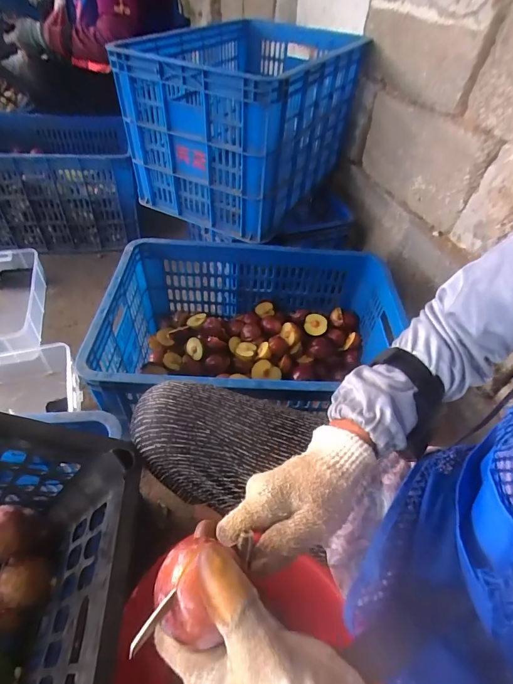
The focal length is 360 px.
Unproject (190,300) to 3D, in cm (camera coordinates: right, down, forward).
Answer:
(-16.0, -9.9, 86.9)

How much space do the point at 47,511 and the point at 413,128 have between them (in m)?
0.98

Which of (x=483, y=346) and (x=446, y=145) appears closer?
(x=483, y=346)

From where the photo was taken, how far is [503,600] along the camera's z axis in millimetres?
194

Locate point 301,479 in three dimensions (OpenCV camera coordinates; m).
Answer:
(0.033, 0.101, 0.267)

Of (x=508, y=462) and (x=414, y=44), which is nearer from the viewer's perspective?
(x=508, y=462)

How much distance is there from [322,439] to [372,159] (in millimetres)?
920

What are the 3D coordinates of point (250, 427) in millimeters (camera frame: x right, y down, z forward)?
(-6, 86, 361)

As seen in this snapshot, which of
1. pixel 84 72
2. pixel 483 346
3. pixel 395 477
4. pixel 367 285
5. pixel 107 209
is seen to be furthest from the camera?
pixel 84 72

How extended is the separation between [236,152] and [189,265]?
0.805 ft

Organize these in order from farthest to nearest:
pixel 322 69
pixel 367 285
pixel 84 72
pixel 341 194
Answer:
pixel 84 72 → pixel 341 194 → pixel 367 285 → pixel 322 69

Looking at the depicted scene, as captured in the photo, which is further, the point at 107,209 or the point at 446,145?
the point at 107,209

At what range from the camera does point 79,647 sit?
0.980ft

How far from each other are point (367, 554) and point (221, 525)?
169mm

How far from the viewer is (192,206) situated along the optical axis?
808 millimetres

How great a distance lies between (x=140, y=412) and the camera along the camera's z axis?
37.2 cm

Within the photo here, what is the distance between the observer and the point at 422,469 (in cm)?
37.8

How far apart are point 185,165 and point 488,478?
75.3cm

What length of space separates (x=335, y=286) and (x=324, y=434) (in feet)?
1.88

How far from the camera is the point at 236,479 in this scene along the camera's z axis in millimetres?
355

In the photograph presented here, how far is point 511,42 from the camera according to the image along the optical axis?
22.36 inches

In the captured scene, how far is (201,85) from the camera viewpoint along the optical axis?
2.074ft

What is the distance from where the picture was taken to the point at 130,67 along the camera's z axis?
26.88 inches
